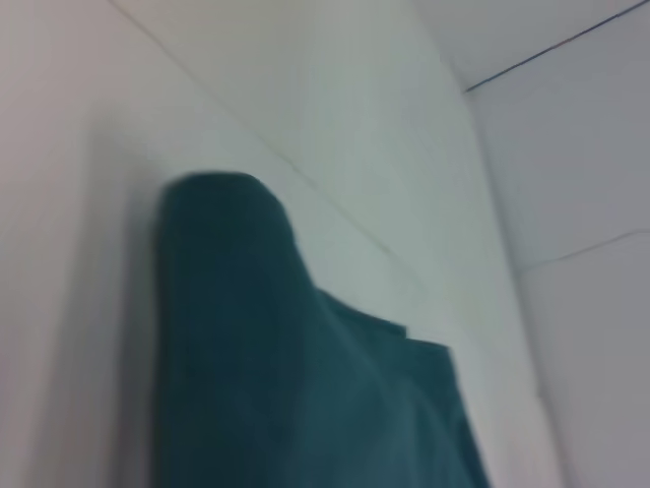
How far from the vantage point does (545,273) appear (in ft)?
3.00

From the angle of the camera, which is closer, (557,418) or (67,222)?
(67,222)

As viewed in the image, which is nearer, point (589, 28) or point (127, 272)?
point (127, 272)

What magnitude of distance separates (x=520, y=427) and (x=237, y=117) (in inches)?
19.75

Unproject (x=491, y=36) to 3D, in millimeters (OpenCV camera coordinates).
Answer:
(285, -349, 1028)

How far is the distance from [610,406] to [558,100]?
19.34 inches

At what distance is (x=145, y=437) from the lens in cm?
22.6

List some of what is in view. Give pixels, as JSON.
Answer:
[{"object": "blue shirt", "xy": [265, 386]}]

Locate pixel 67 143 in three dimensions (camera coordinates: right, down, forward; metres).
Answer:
(-0.099, -0.041, 0.247)

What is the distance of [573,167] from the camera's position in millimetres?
952

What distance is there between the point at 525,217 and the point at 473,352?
0.40m

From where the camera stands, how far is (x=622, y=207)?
884mm

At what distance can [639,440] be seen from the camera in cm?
75.9

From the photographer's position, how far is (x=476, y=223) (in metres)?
0.87

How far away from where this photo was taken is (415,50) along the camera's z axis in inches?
35.83

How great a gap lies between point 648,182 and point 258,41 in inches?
26.27

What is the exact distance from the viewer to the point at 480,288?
2.494 feet

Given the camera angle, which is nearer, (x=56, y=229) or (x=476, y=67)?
(x=56, y=229)
